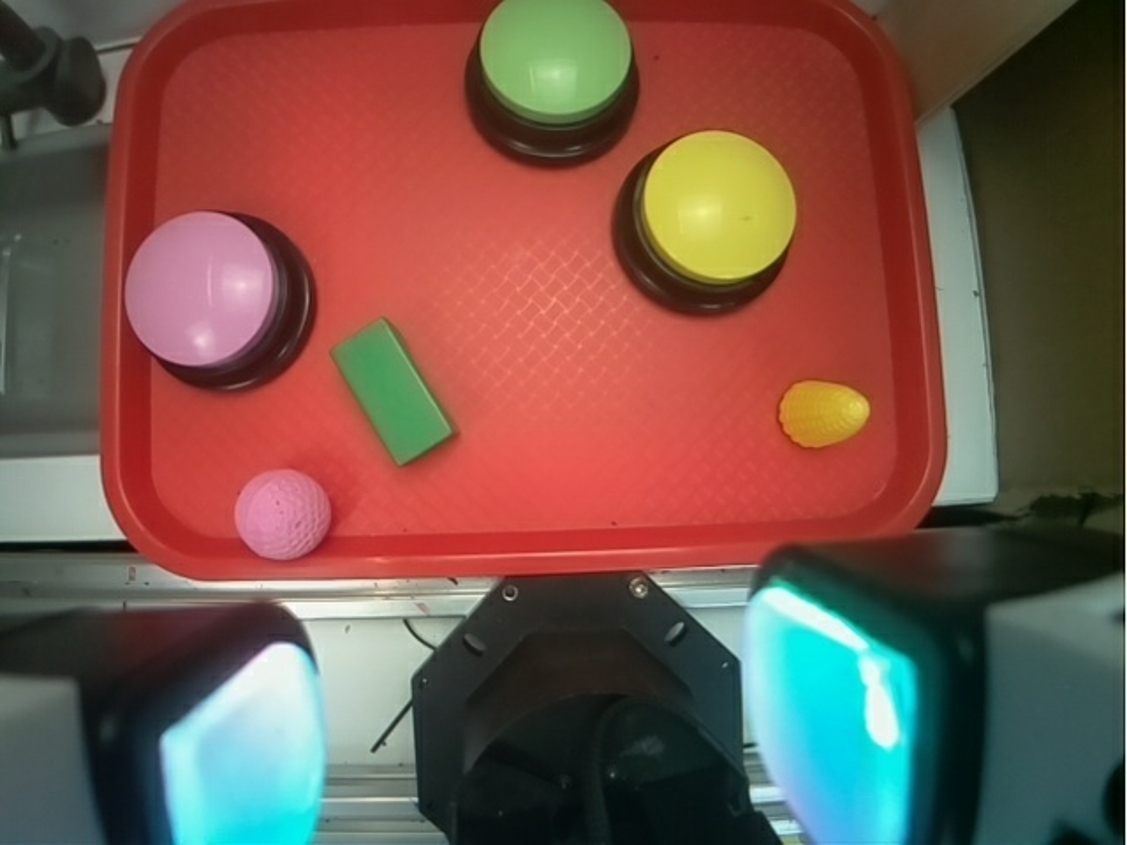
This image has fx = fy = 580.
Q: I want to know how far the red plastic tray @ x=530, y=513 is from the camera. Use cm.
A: 27.6
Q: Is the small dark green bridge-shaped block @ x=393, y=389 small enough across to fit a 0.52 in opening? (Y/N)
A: N.
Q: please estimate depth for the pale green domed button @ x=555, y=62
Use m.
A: 0.249
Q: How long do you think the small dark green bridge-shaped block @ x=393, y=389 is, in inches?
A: 2.3
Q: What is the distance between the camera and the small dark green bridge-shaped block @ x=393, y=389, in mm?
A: 247
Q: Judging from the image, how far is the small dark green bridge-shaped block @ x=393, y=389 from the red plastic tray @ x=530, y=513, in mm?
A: 86
